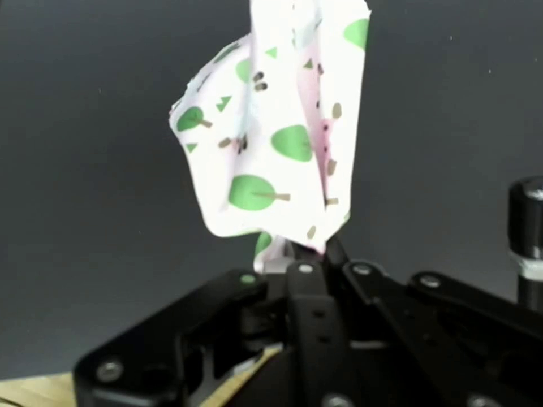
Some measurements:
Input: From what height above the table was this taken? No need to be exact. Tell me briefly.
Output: The camera is 15 inches above the table.
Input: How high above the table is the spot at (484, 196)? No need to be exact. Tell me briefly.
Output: Relative to the table, the height of the spot at (484, 196) is 0 inches.
